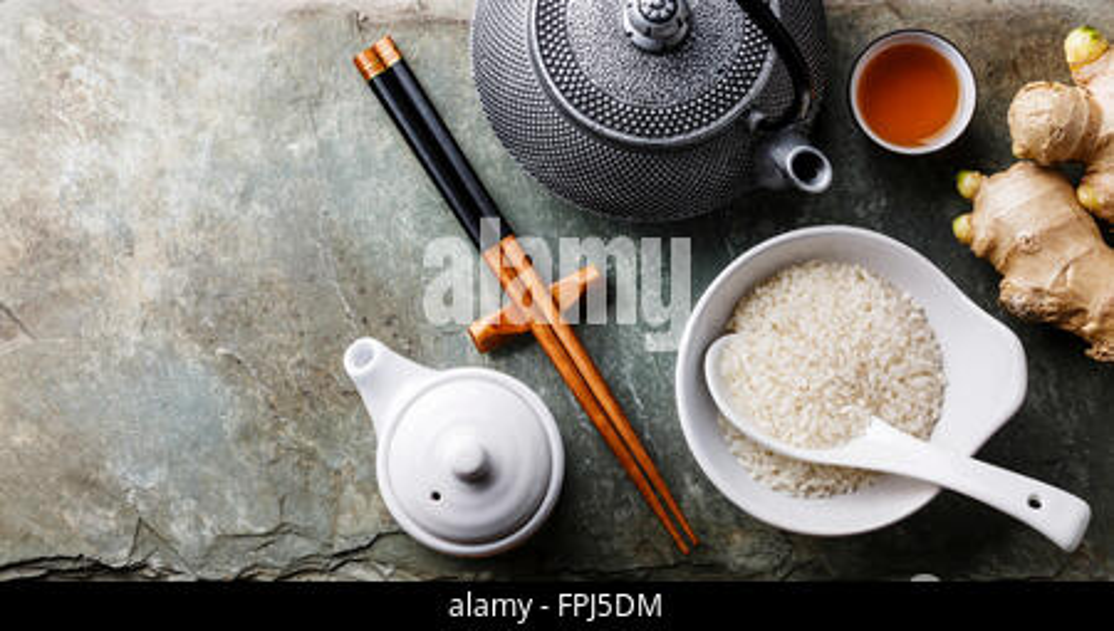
**check: width of the white ceramic bowl at pixel 964,367 < 2 inches?
(A) Yes
(B) No**
(B) No

**Report the longest visible dimension of the white ceramic spoon at pixel 922,463.
(A) 5.4 inches
(B) 3.1 inches**
(A) 5.4 inches

**Whats the length of the wooden chopstick at pixel 513,275
(A) 18.9 inches
(B) 4.6 inches
(C) 9.3 inches**
(C) 9.3 inches

